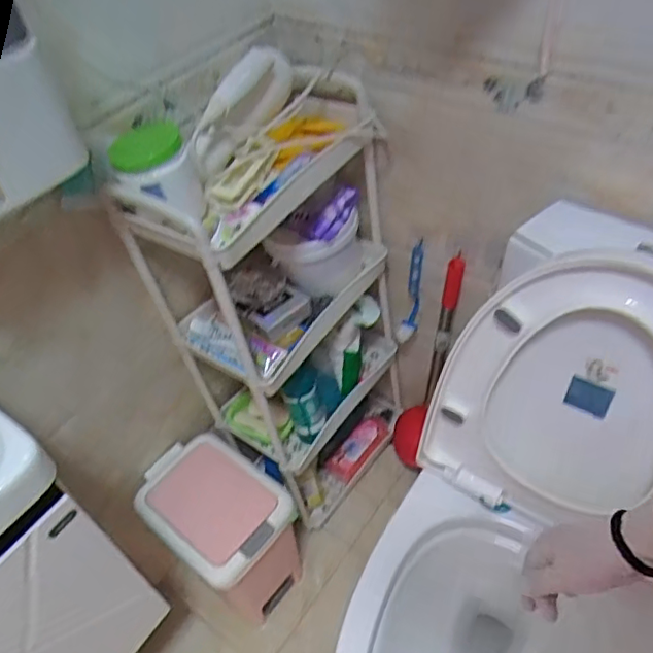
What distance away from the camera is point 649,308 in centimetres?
63.3

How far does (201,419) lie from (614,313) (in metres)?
0.753

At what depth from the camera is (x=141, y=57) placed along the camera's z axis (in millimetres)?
980

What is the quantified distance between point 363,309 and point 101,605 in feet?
2.048

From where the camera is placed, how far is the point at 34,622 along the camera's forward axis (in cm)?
69.3

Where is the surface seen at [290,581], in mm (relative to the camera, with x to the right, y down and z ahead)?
(-75, 538, 1249)

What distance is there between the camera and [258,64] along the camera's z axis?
0.774 m

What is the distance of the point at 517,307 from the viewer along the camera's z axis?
0.717m

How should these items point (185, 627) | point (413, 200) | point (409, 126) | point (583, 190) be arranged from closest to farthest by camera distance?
point (583, 190) < point (409, 126) < point (413, 200) < point (185, 627)

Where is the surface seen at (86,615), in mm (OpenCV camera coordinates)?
(-314, 377, 773)

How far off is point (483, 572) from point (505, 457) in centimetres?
31.2

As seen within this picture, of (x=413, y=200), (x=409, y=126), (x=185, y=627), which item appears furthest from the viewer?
(x=185, y=627)

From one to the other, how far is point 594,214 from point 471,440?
1.166 ft

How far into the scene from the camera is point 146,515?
103.6 centimetres

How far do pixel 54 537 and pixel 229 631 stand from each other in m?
0.659

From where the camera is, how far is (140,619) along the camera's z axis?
883 millimetres

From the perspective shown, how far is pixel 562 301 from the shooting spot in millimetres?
682

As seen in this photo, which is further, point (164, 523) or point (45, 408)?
point (164, 523)

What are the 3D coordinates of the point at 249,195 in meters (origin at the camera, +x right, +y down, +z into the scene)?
(-0.103, -0.177, 0.797)

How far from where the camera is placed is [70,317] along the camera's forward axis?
843 mm

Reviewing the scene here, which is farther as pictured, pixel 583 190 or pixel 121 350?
pixel 121 350

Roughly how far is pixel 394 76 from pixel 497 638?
903mm

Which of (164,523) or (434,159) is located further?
(164,523)
